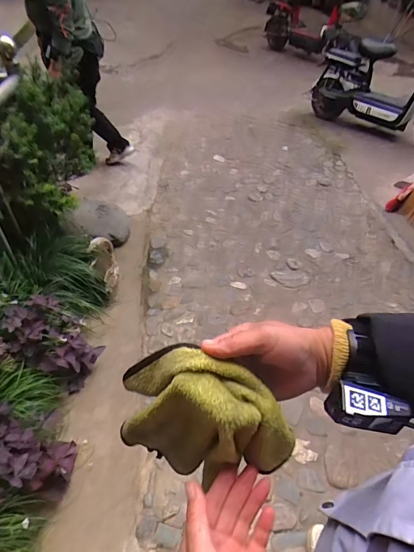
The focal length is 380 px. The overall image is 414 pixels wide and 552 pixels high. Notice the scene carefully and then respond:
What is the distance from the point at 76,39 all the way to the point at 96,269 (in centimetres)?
129.5

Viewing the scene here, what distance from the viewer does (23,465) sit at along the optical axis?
1.075 meters

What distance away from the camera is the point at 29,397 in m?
1.265

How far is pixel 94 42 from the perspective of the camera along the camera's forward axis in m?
2.250

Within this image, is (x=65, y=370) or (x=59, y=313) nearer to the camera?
(x=65, y=370)

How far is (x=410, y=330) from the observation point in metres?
0.357

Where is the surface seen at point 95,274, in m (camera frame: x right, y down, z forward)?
(-0.524, -0.005, 1.801)

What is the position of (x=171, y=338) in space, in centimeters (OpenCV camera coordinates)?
(-15.5, 27.6, 168.9)

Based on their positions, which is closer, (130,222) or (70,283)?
(70,283)

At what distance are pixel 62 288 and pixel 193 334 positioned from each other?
23.90 inches

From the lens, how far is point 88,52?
2202 mm

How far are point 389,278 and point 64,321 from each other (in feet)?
5.485

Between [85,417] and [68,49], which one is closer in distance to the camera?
[85,417]

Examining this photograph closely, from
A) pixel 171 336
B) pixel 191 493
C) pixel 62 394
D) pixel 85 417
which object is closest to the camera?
pixel 191 493

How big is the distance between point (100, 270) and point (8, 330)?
582mm

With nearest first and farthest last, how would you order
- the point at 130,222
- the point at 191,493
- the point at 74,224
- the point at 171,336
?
1. the point at 191,493
2. the point at 171,336
3. the point at 74,224
4. the point at 130,222

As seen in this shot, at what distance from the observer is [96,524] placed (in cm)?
118.6

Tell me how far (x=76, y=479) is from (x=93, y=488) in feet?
0.268

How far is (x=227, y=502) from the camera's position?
0.359 m

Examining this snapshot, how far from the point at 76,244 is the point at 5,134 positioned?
21.23 inches

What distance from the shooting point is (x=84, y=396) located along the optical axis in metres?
1.527

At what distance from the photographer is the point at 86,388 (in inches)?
60.53

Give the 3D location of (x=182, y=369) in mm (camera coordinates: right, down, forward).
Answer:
(-21, 81, 333)
